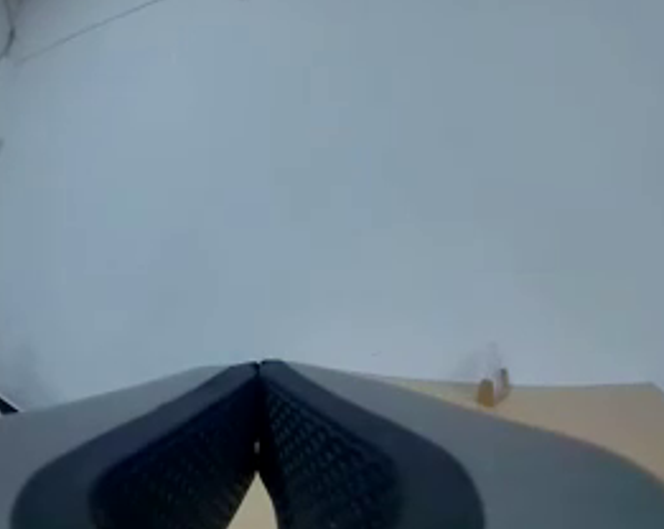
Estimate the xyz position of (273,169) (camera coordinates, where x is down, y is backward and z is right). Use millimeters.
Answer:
(-281, -1109, -171)

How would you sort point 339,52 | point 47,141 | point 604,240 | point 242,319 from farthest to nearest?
point 47,141
point 242,319
point 339,52
point 604,240

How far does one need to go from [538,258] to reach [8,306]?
86.74 inches

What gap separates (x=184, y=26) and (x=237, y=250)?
2.811 ft

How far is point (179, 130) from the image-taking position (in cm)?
119.3

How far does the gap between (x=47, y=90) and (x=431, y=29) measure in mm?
1727

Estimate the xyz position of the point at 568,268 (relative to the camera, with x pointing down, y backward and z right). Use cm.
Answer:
(2.8, -91.6, 58.4)

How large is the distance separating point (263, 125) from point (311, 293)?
1.723 feet

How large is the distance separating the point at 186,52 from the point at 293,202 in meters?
0.698

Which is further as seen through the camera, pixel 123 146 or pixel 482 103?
pixel 123 146

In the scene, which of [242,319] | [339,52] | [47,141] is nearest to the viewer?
[339,52]

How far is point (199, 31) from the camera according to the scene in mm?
1142

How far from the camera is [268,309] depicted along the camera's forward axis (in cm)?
115.1

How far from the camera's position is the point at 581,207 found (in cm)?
89.1

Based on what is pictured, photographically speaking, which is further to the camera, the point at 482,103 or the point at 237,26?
the point at 237,26

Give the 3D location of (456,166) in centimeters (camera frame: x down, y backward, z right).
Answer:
(-24.2, -96.7, 32.6)

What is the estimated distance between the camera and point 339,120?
103.9 cm

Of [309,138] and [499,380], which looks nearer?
[499,380]

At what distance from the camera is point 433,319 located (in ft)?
3.347

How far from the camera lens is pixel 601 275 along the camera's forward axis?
89.3cm

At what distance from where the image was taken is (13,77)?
1.491m

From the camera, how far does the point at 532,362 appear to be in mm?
959

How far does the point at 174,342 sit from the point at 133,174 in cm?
62.7
